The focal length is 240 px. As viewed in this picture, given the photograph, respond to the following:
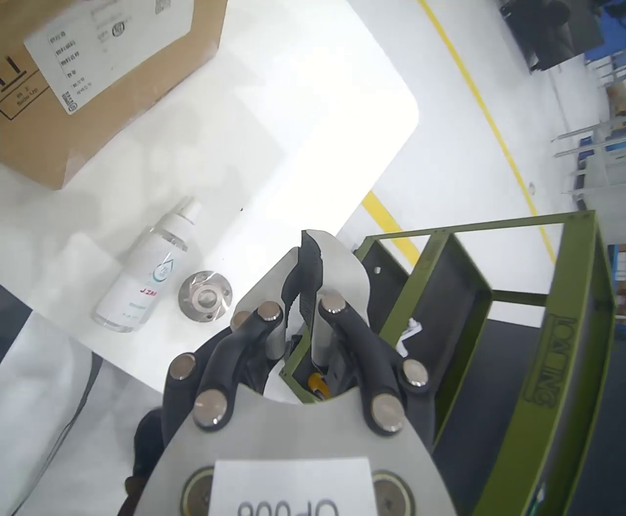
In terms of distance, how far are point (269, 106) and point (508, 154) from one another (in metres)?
2.620

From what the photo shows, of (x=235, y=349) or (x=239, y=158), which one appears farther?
(x=239, y=158)

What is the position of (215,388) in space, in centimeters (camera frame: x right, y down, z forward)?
(-2.2, 3.6, 6.1)

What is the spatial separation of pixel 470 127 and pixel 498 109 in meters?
0.619

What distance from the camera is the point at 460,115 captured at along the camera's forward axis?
161.7 cm

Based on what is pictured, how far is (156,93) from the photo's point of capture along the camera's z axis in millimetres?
235

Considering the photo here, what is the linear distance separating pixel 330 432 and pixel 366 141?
0.405 m

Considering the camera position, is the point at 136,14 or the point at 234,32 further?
the point at 234,32

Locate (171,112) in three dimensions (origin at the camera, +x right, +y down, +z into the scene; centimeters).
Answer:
(-14.6, -15.9, 25.8)

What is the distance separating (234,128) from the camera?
11.31 inches

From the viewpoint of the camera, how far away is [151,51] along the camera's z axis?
0.592ft

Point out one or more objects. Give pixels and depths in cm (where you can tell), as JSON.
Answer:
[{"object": "small spray bottle", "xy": [145, 274], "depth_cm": 21.2}, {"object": "round metal flange", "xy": [206, 296], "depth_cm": 25.3}, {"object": "green metal cart", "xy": [553, 352]}]

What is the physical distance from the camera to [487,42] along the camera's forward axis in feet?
6.147

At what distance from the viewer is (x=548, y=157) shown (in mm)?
2457

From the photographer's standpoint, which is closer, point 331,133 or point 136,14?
point 136,14

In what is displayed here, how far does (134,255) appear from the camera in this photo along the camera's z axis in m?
0.217

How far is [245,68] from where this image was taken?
11.62 inches

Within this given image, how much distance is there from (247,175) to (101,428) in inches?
35.75
